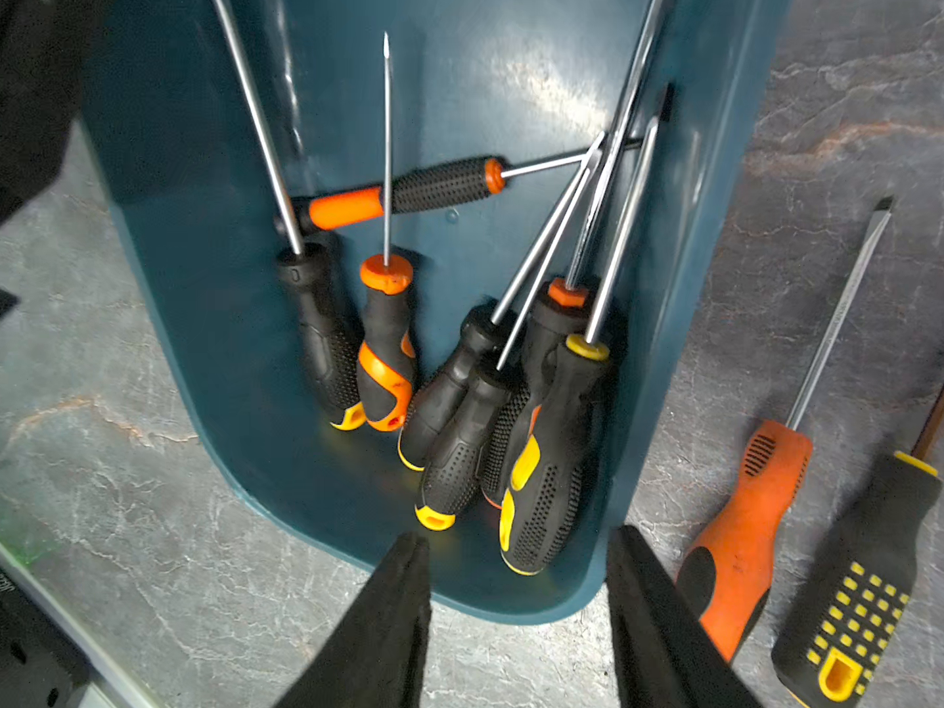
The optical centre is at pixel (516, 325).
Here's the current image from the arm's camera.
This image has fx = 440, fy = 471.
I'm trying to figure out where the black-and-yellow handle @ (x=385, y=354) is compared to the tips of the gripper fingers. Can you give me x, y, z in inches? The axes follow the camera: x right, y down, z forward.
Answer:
(-2.1, -1.4, 3.4)
